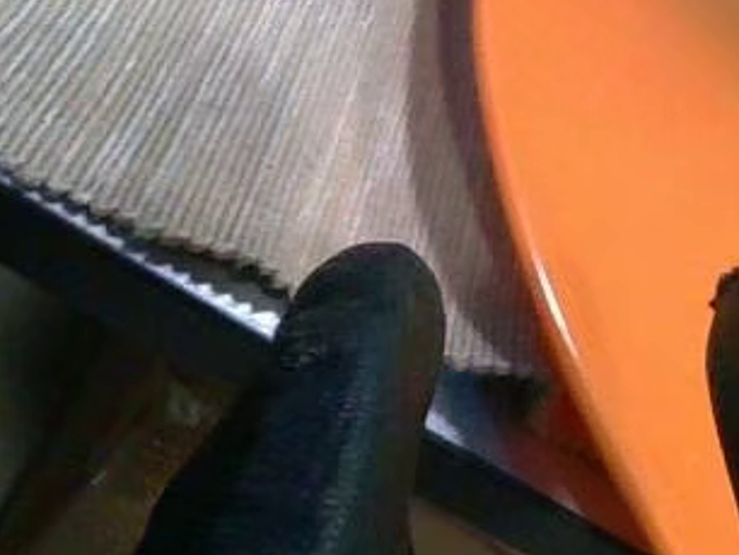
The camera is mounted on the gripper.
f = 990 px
Estimate the camera's range to the surface at [358, 182]. Reply in plain English.
The camera is separated from the surface at [358, 182] by 143 mm.

Work out which of the surface at [527, 319] and the surface at [638, 27] is closer to the camera. Reply in plain English.
Comparing how far the surface at [527, 319] and the surface at [638, 27] are from the camera, the nearer is the surface at [527, 319].

From this vantage point, how far off is the surface at [201, 322]? Reply in plain English.
The distance between the camera and the surface at [201, 322] comes out to 133 mm.

Depth-wise, the surface at [390, 445] or the surface at [486, 73]: which comes first? Reply in plain English.
Checking the surface at [390, 445] against the surface at [486, 73], the one with less depth is the surface at [390, 445].

